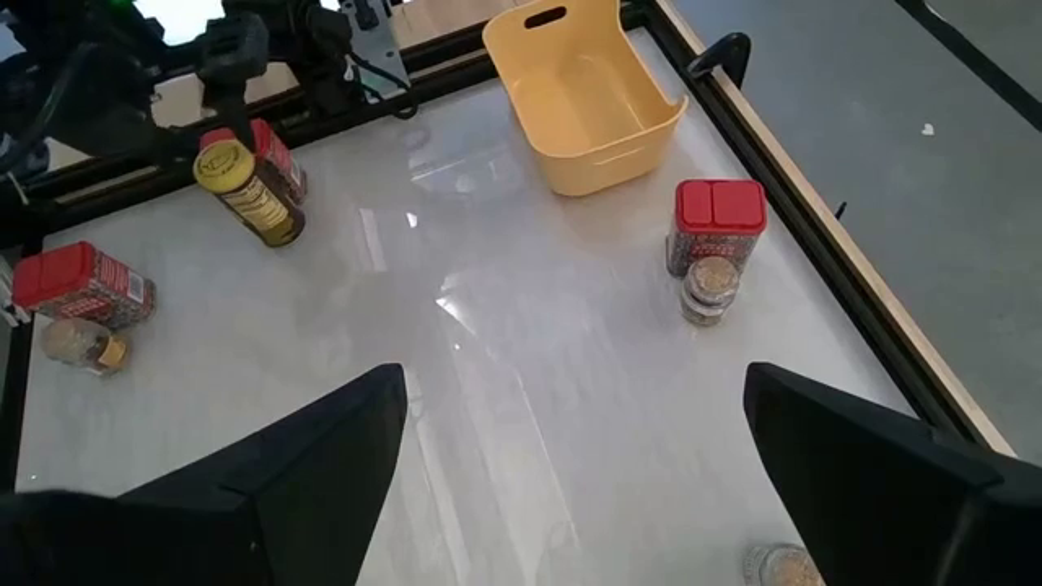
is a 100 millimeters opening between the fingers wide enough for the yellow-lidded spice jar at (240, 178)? Yes
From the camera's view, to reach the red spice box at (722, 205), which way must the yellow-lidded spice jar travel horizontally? Right
